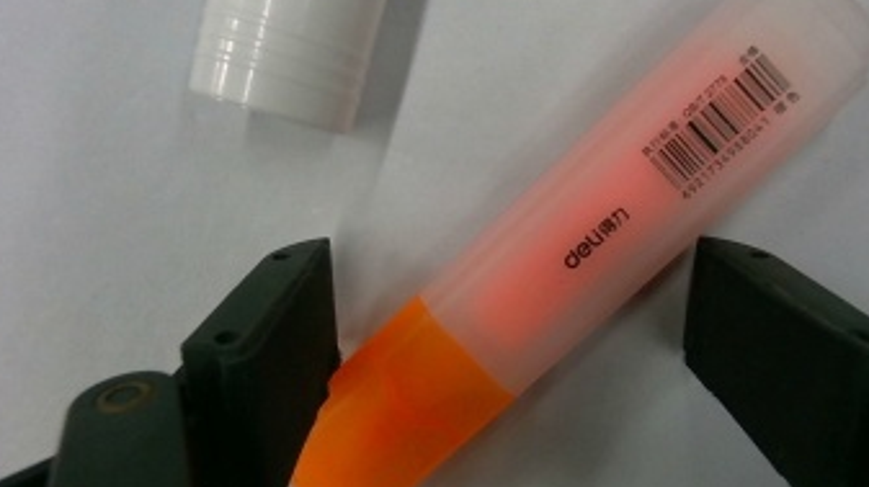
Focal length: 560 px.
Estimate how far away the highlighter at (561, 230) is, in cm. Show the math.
Actual size ≈ 2.3 cm
Opposite edges: (526, 193), (626, 297)
Size in pixels = √((626 - 526)² + (297 - 193)²) = 144 px
Depth = focal length · actual size / size in pixels = 560 · 2.3 / 144 = 8.9 cm
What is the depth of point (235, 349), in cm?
6.1
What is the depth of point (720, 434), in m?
0.105
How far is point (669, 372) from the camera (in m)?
0.104
